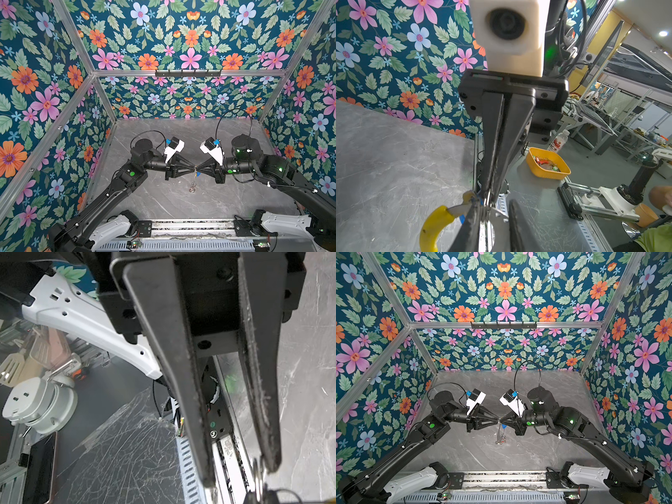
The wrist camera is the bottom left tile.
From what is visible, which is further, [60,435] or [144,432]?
[60,435]

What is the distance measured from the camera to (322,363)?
1.457 feet

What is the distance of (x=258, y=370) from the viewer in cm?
10.0

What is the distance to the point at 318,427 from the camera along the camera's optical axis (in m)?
0.404

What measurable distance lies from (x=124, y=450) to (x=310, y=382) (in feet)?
1.338

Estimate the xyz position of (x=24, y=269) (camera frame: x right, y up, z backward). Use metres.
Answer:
(-0.167, 0.129, -0.400)

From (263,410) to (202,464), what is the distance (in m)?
0.028

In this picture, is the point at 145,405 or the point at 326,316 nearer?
the point at 326,316

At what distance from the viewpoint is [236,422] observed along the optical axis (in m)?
0.506

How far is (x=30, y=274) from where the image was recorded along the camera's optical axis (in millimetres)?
408

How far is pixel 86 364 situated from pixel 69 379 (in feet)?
0.203

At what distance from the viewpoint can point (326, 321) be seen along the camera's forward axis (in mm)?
474

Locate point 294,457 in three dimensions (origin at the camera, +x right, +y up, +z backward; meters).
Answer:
(0.205, -0.125, -0.412)

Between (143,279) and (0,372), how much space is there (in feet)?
2.999

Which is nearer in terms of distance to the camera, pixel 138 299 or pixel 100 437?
pixel 138 299

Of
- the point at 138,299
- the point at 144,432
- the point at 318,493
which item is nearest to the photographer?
the point at 138,299

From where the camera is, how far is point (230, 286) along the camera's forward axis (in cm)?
12.3

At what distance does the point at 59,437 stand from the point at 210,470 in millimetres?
734

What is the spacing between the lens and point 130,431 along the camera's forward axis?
650mm

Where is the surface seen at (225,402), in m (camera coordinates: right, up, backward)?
(0.117, -0.047, -0.537)

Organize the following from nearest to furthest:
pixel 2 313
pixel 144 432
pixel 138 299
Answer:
pixel 138 299 → pixel 2 313 → pixel 144 432

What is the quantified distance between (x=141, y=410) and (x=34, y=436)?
312 millimetres

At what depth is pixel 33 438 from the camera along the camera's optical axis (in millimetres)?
822
